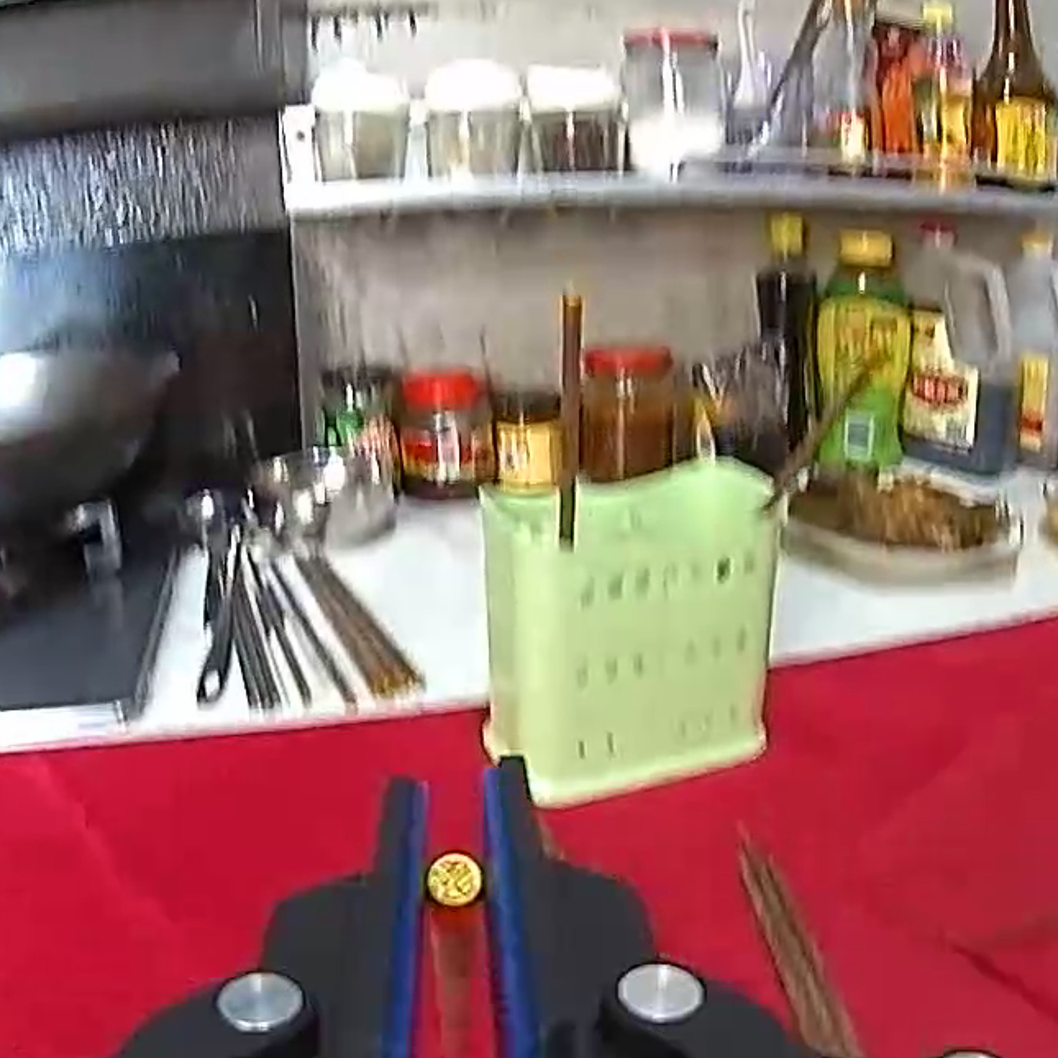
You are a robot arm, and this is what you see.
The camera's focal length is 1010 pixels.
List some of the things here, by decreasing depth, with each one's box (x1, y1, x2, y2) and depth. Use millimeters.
dark glass bottle: [755, 213, 820, 446], 927 mm
glass jar: [495, 390, 561, 492], 925 mm
green sauce bottle: [815, 231, 912, 472], 924 mm
glass jar: [581, 346, 689, 484], 906 mm
glass jar: [397, 367, 494, 500], 896 mm
glass jar: [318, 366, 397, 487], 891 mm
stainless steel bowl: [249, 448, 397, 548], 823 mm
glass jar: [622, 28, 727, 179], 793 mm
glass jar: [525, 66, 625, 174], 790 mm
light green plastic basket: [482, 459, 779, 807], 467 mm

